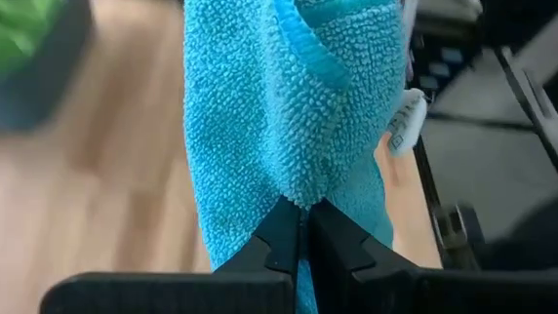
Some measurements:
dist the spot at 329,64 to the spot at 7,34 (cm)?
45.9 cm

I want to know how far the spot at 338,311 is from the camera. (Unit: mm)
69 mm

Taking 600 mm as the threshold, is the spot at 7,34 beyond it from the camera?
no

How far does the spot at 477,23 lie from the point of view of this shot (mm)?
691 mm

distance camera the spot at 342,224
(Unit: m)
0.082 m

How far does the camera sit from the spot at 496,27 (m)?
0.659 m

